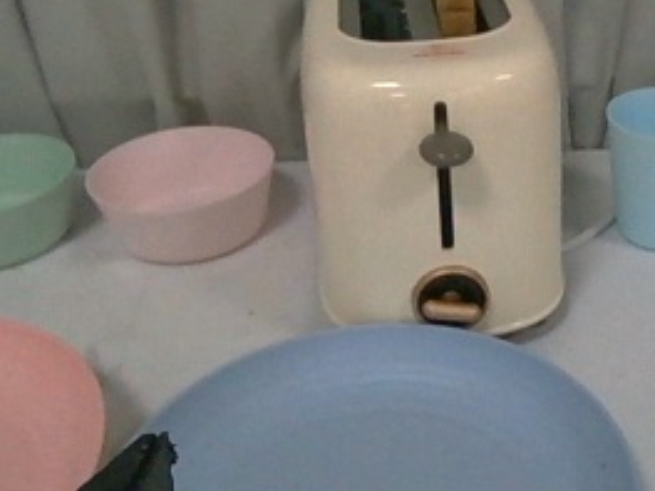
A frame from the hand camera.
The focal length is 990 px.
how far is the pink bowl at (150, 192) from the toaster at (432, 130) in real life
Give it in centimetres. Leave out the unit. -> 28.1
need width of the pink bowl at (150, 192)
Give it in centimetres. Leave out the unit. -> 11.2
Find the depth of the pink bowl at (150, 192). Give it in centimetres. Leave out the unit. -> 66.4
